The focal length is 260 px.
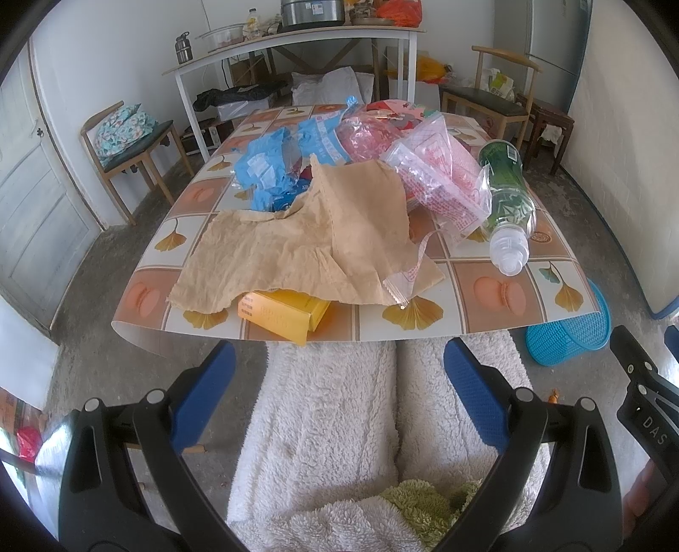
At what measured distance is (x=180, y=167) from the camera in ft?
5.128

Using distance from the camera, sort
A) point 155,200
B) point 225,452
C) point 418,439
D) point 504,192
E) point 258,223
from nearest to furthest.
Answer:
point 418,439
point 504,192
point 258,223
point 225,452
point 155,200

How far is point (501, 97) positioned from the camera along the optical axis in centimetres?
134.4

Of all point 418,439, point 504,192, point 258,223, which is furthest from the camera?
point 258,223

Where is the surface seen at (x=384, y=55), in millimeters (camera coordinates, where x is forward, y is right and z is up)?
(1594, 359, 1764)

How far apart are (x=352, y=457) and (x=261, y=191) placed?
29.4cm

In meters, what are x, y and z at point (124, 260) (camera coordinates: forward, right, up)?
(1.036, -1.157, 0.050)

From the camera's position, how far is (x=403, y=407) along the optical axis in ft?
0.705

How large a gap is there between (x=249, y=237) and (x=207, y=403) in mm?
232

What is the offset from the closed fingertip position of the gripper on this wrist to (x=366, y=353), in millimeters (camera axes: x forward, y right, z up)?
(90, 22, -39)

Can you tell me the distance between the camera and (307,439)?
0.175m

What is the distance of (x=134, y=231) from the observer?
117.2cm

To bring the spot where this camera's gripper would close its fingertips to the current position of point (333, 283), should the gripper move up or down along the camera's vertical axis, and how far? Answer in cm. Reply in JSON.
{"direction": "up", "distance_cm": 2.5}

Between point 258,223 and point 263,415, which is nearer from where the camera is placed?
point 263,415

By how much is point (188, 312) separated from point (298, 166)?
19.7 centimetres

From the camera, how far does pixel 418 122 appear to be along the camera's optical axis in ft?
0.993

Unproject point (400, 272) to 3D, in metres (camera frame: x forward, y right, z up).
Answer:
(0.219, 0.051, -0.003)

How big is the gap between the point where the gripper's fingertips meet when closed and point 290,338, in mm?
79

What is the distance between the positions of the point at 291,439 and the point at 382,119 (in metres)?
0.381

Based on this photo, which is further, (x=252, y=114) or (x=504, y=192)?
(x=252, y=114)

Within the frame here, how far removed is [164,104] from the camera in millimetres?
1288

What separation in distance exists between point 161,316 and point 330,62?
2.051 metres

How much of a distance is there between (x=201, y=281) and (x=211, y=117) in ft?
6.937

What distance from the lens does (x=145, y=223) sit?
47.24 inches

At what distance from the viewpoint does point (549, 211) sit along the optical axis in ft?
3.311

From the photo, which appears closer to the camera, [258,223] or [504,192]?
[504,192]

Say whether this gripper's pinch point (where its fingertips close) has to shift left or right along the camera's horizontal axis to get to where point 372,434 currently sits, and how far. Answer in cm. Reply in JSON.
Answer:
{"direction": "right", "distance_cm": 2.7}
